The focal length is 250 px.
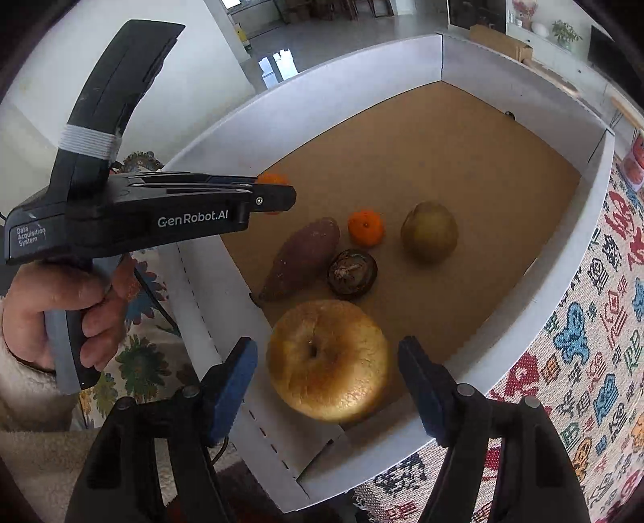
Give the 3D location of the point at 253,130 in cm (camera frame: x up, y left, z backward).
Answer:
(16.4, 8.2, -23.6)

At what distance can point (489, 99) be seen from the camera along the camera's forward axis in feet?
0.82

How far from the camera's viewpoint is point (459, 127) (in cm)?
25.2

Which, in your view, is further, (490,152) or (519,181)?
(490,152)

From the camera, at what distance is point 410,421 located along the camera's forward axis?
0.290ft

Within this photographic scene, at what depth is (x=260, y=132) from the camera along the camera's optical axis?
243mm

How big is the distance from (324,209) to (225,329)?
6.35 inches

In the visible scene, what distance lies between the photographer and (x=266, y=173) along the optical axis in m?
0.29

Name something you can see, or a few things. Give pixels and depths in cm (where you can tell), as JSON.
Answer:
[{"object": "box", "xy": [535, 282]}, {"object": "yellow apple", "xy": [327, 360]}, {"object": "dark wrinkled fruit", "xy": [351, 274], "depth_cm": 19.1}, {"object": "cloth-covered worktop", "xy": [595, 342]}]

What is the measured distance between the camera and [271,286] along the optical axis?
0.21m

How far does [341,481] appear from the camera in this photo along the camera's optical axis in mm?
83

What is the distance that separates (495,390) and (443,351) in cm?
6.3

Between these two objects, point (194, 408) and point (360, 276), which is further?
point (360, 276)

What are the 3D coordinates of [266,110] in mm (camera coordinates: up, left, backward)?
(184, 66, -223)

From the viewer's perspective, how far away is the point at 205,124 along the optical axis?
1496 millimetres

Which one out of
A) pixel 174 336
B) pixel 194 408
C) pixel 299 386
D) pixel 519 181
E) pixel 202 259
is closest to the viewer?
pixel 194 408

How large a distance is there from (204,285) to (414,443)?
0.16 meters

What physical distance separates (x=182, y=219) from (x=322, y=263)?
0.14 metres
